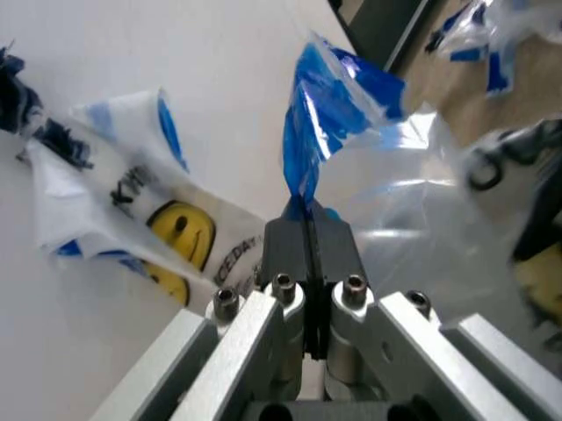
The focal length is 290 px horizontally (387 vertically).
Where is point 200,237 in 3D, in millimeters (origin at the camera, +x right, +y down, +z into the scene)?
(-104, 24, 377)

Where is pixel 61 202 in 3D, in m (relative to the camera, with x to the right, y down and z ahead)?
(-0.175, -0.007, 0.226)

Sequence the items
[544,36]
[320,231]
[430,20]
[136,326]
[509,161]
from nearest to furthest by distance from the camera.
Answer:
[320,231]
[509,161]
[136,326]
[544,36]
[430,20]

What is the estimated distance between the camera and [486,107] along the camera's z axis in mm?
628

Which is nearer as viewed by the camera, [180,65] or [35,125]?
[35,125]

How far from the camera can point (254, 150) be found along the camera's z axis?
0.46 metres

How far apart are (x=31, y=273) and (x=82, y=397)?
11.1cm

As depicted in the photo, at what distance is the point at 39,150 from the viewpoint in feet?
0.86

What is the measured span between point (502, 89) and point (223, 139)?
1.976ft

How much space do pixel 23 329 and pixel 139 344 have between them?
10.9 cm

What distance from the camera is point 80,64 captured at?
1.053 ft

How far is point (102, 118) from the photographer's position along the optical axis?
26.3 cm

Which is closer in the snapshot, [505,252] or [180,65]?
[505,252]

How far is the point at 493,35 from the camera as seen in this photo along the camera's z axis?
56.9 centimetres

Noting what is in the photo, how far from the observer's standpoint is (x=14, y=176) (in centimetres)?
28.2

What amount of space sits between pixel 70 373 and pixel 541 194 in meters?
0.41

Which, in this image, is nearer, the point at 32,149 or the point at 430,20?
the point at 32,149

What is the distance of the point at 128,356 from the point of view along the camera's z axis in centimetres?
33.0

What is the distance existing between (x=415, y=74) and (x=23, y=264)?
3.180 feet

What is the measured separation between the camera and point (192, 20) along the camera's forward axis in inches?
16.09

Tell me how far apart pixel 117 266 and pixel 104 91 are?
15.6cm

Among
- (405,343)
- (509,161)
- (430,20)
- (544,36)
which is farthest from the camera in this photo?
(430,20)

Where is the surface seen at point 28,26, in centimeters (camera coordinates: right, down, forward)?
(-26.3, -14.7, 29.5)
